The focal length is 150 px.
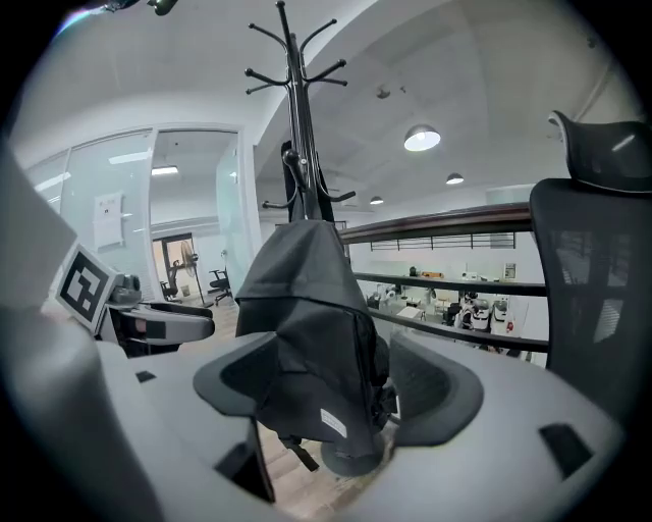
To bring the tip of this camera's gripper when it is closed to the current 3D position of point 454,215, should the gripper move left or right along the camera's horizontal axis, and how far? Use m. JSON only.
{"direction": "right", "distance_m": 0.358}

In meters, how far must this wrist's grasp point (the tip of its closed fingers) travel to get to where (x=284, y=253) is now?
0.12

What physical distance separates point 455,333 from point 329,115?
3.40m

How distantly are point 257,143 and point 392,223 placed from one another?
1752 mm

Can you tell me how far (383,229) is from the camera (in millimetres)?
557

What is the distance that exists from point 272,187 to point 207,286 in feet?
10.64

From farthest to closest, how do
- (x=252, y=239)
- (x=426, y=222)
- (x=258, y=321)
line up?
(x=252, y=239) → (x=426, y=222) → (x=258, y=321)

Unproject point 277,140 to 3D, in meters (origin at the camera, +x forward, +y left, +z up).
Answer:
(1.382, 0.571, 1.287)

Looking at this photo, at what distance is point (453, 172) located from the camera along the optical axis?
132.60 inches

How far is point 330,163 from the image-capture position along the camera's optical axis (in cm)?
392.8

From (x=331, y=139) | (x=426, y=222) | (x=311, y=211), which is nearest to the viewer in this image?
(x=311, y=211)

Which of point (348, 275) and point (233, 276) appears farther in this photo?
point (233, 276)

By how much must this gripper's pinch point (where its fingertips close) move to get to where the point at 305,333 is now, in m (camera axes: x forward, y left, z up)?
(0.060, 0.022, -0.033)

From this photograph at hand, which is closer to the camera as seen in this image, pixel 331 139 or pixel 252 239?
pixel 252 239

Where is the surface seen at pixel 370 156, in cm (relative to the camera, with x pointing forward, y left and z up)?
(363.9, -107.4, 275.6)

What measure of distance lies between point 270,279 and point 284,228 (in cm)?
7.7

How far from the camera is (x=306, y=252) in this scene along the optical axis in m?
0.19

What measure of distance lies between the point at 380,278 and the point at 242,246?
4.623 ft

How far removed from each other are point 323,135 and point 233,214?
103.39 inches

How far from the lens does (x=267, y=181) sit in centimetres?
401.4

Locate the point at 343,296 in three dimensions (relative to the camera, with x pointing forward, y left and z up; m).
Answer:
(0.148, -0.013, -0.036)

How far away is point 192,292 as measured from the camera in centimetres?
299.3

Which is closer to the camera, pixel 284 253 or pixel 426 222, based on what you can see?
pixel 284 253

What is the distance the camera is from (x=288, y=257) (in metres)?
0.20

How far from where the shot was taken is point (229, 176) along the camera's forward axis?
59.67 inches

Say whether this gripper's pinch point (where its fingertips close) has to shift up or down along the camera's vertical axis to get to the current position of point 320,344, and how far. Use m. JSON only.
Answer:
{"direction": "down", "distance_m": 0.041}

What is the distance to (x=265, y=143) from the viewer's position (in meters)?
1.39
